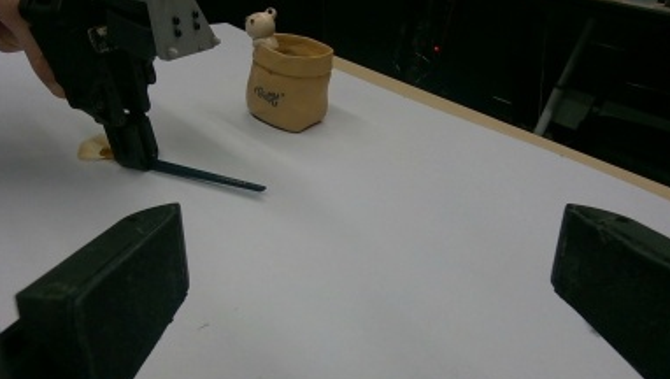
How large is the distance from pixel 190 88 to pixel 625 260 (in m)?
0.453

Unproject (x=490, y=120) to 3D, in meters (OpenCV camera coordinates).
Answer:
(0.218, -0.097, 0.534)

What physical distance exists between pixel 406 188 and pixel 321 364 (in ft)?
0.579

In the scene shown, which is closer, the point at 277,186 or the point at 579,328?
the point at 579,328

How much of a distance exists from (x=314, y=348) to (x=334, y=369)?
1.5cm

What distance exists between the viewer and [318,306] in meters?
0.218

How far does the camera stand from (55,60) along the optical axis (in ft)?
0.749

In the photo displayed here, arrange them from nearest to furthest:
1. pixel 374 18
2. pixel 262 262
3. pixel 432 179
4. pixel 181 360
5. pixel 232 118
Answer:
pixel 181 360
pixel 262 262
pixel 432 179
pixel 232 118
pixel 374 18

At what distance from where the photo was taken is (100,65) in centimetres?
24.1

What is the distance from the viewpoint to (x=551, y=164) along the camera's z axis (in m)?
0.396

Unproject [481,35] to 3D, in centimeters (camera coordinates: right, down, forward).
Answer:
(70.3, -73.7, 182.6)

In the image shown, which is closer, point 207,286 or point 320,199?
point 207,286

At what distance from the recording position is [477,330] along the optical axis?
0.710ft

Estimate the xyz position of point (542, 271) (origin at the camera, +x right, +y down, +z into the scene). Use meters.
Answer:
(0.144, 0.057, 0.262)

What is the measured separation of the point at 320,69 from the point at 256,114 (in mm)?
84

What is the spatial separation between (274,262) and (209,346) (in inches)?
2.58

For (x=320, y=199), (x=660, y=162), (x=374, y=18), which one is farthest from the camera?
(x=374, y=18)

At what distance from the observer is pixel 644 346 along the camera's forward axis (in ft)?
0.224

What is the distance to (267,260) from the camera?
9.52 inches

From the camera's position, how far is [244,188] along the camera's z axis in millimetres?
295

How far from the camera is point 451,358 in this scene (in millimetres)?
200

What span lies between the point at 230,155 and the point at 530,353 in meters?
0.267
